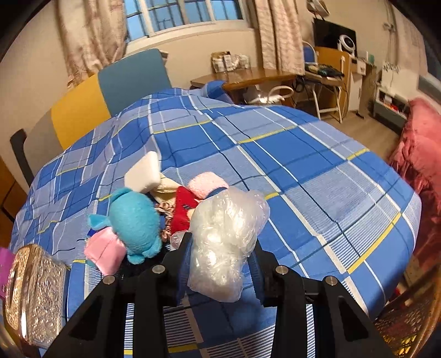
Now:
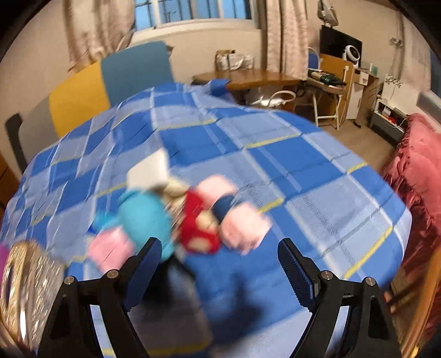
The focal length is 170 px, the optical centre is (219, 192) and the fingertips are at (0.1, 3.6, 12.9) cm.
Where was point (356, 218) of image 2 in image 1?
[361, 205]
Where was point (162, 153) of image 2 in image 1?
[153, 155]
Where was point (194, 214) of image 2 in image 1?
[184, 210]
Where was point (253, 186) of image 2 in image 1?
[248, 179]
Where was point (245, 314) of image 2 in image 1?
[237, 313]
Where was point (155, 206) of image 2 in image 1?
[142, 203]
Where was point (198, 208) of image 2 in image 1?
[188, 204]
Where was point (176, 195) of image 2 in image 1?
[169, 194]
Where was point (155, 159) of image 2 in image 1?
[147, 161]
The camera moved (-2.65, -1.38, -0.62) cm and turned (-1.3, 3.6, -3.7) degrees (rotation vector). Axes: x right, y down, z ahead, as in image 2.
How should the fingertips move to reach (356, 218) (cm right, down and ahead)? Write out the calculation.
Match in image 1: (361, 205)
Lens distortion: too large to triangulate
Depth by eye: about 21.2 cm
Right of the camera: about 22.9 cm
Down from the camera: about 4.3 cm
From the fingertips = (right, down, depth) - fingertips = (22.9, 4.3, 21.2) - (0.1, 3.6, 12.9) = (22.8, 0.7, 8.3) cm
Would the fingertips close on that exact spot? no
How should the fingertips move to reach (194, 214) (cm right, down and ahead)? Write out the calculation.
Match in image 1: (184, 210)
Lens distortion: small
With the camera's turn undone = (184, 210) rotated by (1.3, -3.6, 3.7) degrees = (172, 204)
Disparity in x = 172 - 194 = -22 px
Pixels from centre = 172 - 219 = -47 px
Depth = (focal length * move right - pixels from centre * move ahead) / disparity = (170 * (-2.65) - (-47) * (-0.62)) / (-22) = (-450.5 - 29.14) / (-22) = -479.64 / (-22) = 21.8 cm
Right of the camera = (x - centre x) * depth / focal length = (194 - 219) * 21.8 / 170 = -3.2 cm
Down from the camera = (y - centre y) * depth / focal length = (214 - 192) * 21.8 / 170 = 2.8 cm
From the fingertips = (right, down, depth) - fingertips = (-3.2, 2.8, 21.8) - (0.1, 3.6, 12.9) = (-3.3, -0.8, 8.9) cm
Would the fingertips close on that exact spot? no
